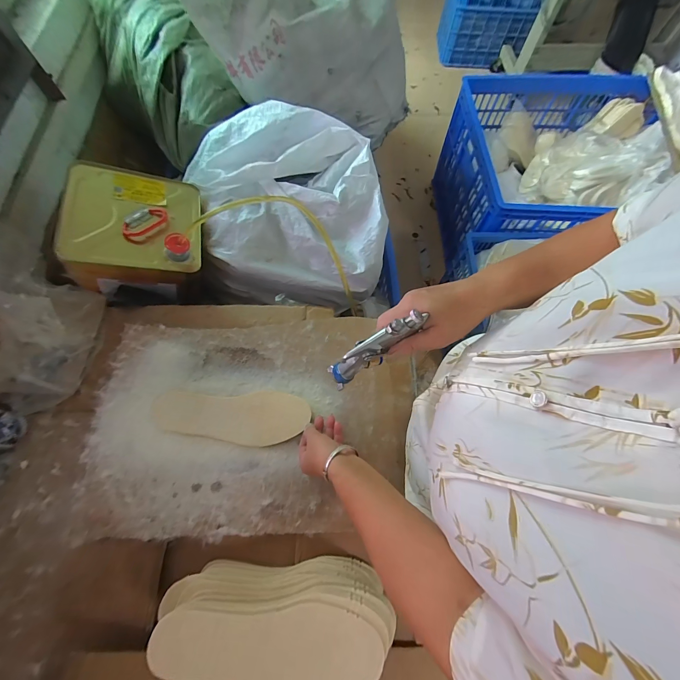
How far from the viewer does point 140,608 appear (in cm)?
44.4

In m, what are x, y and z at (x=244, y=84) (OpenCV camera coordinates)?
(-0.250, -0.671, 0.795)

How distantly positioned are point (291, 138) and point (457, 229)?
0.939 metres

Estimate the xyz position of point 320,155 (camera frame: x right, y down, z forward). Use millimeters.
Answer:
(-46, -434, 713)

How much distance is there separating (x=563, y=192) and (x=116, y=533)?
1.705m

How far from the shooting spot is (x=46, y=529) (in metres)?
0.479

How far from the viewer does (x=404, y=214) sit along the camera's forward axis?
162.5 cm

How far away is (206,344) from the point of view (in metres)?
0.585

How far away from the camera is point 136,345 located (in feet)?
1.862

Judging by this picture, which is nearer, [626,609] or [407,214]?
[626,609]

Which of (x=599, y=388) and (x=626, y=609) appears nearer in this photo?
(x=626, y=609)

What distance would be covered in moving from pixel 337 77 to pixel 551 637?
113.3 cm

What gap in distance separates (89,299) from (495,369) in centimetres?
75.4

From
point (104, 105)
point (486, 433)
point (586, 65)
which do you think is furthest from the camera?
point (586, 65)

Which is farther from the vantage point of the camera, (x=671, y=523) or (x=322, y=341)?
(x=322, y=341)

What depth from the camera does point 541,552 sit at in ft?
0.587

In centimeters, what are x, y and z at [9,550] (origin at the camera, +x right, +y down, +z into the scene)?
(-51.9, 33.0, 47.6)

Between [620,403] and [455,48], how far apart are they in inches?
109.25

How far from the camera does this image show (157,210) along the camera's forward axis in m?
0.642

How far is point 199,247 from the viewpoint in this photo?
2.116 ft

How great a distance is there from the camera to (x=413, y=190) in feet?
5.628

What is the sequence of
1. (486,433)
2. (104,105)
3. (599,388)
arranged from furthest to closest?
(104,105), (486,433), (599,388)

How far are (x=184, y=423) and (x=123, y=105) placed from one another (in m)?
1.041
